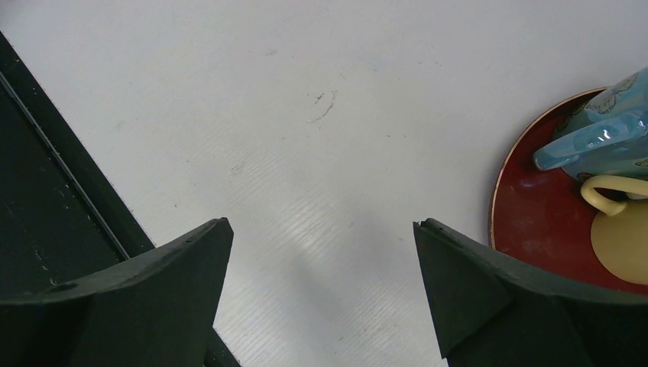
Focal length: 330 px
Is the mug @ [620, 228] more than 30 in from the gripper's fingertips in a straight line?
no
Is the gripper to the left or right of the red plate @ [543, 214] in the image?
left
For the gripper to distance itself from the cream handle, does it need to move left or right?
left
